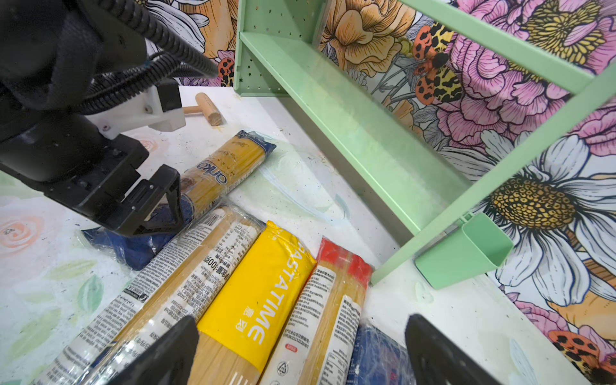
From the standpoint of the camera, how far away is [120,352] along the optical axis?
172mm

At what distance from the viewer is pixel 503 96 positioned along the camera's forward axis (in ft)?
1.18

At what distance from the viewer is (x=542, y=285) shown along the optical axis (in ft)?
1.24

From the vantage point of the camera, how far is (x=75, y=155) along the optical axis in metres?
0.16

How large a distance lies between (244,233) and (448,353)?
0.24 meters

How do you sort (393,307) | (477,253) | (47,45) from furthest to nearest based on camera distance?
(393,307)
(477,253)
(47,45)

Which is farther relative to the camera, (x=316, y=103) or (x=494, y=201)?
(x=494, y=201)

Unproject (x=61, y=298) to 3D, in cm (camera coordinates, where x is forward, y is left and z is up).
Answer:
(20.8, 23.3, -8.6)

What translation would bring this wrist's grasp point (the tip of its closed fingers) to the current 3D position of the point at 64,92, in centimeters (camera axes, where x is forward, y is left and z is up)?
(2.1, 12.6, 10.6)

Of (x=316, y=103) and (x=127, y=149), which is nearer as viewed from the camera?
(x=127, y=149)

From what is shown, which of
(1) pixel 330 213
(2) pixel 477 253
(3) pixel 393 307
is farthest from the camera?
(1) pixel 330 213

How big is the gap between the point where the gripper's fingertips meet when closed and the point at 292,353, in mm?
147

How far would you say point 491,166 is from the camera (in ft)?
1.29

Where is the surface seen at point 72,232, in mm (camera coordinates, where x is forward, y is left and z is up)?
(244, 261, -31)

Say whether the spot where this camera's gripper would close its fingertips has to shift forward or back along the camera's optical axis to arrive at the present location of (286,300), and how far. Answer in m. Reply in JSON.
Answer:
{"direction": "forward", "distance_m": 0.150}

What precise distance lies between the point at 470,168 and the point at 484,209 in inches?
3.11

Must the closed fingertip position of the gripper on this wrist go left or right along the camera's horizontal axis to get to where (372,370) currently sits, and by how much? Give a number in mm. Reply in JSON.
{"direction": "right", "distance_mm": 73}

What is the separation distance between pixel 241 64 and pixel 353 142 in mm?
355

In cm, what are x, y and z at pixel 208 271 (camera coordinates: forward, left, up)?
(23.3, 10.1, -6.9)

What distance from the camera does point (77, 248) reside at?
237 mm

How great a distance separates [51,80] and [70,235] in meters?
0.21

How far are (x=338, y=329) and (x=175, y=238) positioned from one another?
20.5cm

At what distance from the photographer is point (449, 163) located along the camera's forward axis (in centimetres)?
36.3

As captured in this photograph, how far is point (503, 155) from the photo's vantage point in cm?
37.8

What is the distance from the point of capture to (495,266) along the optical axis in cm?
27.0

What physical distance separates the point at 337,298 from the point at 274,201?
0.18 meters

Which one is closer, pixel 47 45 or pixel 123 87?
pixel 47 45
